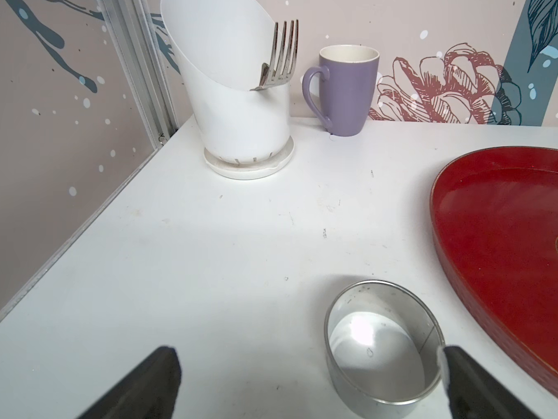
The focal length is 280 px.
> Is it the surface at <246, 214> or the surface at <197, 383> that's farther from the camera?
The surface at <246, 214>.
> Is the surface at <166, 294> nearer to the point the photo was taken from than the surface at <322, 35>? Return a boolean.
True
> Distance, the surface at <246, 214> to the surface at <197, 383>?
150 mm.
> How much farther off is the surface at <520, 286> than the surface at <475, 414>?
129 mm.
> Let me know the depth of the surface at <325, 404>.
169 mm.
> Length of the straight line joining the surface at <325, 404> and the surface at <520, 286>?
180 mm.
